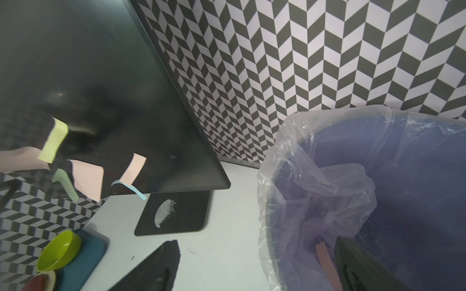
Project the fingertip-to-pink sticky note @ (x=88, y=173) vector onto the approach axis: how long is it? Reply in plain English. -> Projected onto the approach axis, the distance from the fingertips to the pink sticky note @ (x=88, y=173) comes to 8.3 in.
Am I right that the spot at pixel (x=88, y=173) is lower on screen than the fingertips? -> No.
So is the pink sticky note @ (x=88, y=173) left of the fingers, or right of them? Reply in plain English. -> From the hand's current position, the pink sticky note @ (x=88, y=173) is to the left.
